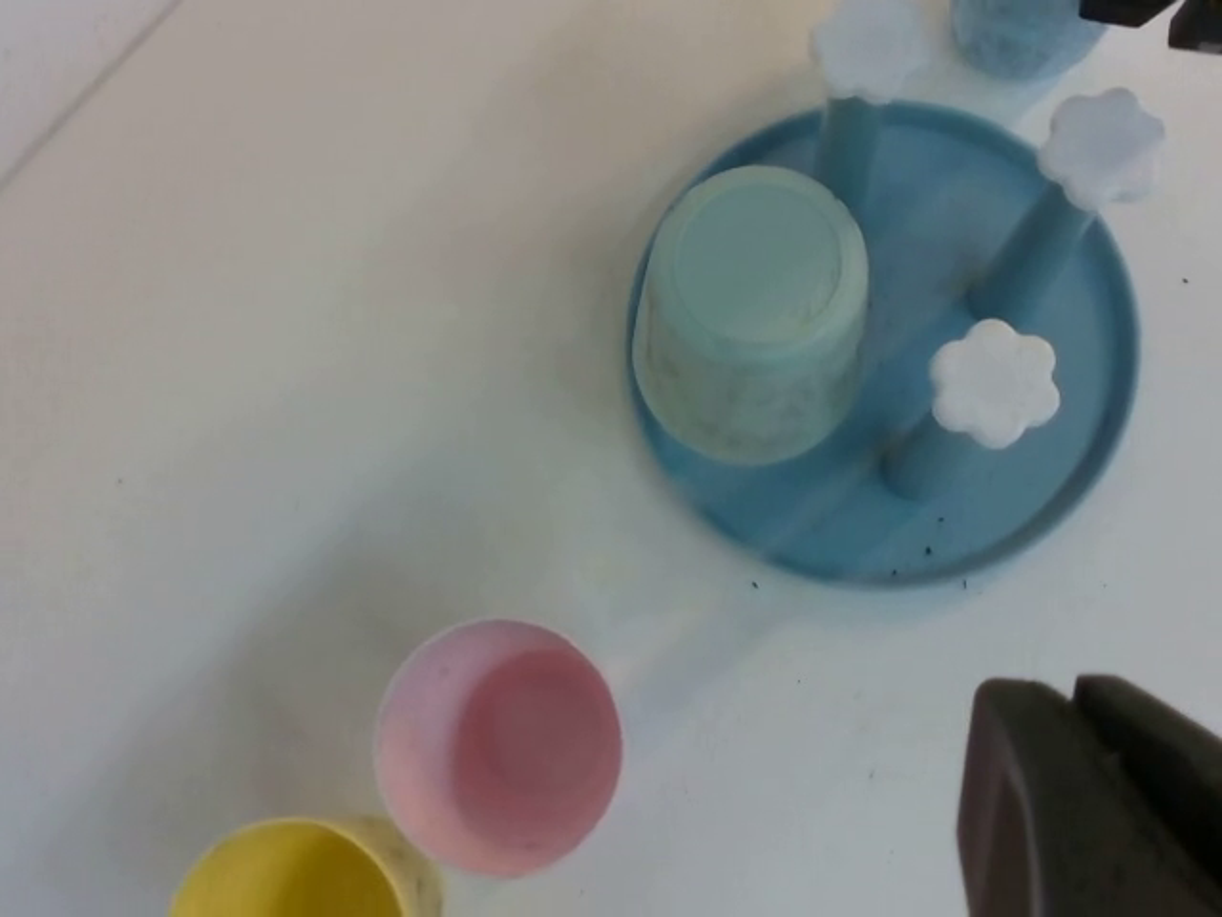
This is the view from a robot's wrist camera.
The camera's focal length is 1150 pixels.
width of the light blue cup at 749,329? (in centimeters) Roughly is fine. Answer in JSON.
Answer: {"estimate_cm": 6}
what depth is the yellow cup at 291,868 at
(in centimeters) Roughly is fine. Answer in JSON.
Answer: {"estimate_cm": 40}
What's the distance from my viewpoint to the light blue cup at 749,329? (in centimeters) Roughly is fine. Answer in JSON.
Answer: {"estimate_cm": 31}
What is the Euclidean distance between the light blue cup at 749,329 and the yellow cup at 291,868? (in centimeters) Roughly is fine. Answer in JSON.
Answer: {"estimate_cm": 25}
